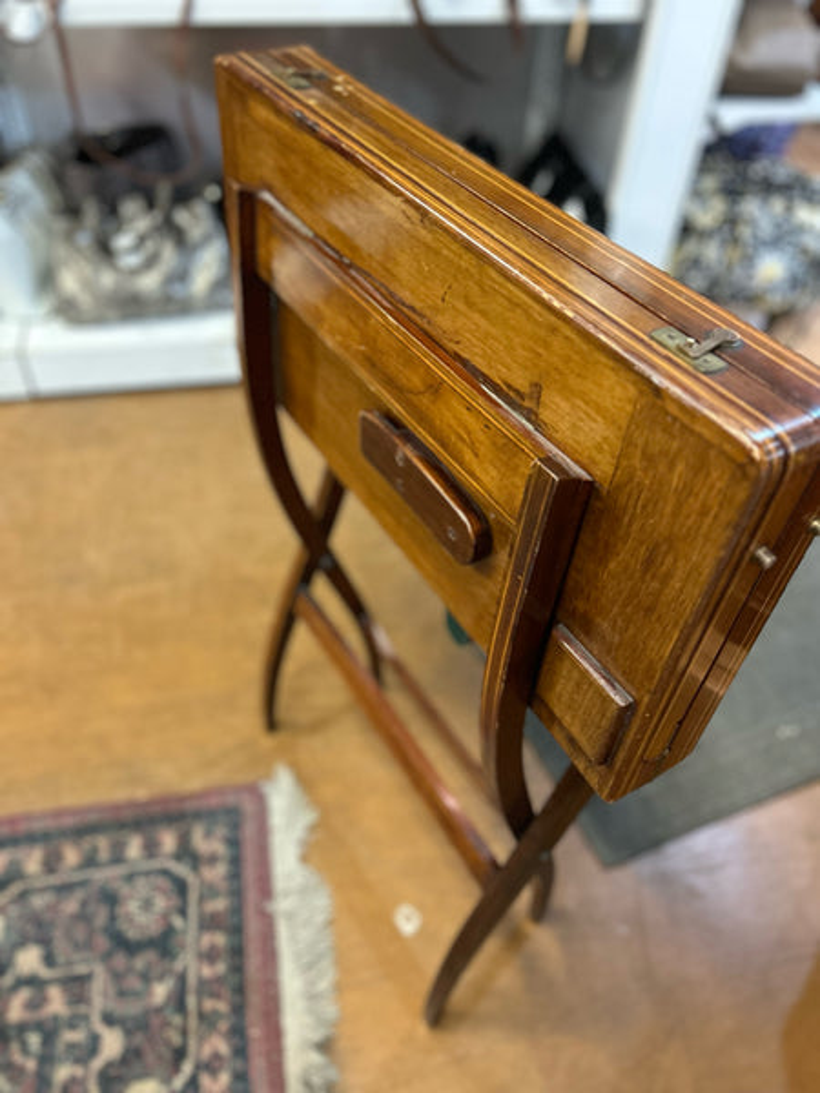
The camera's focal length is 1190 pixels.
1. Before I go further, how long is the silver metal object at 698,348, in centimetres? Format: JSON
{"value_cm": 5.6}
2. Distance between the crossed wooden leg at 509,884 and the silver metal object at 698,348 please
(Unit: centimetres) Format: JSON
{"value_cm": 57.6}
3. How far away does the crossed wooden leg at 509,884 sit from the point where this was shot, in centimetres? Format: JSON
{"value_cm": 110.0}
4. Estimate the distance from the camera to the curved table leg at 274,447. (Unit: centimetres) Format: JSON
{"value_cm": 119.7}
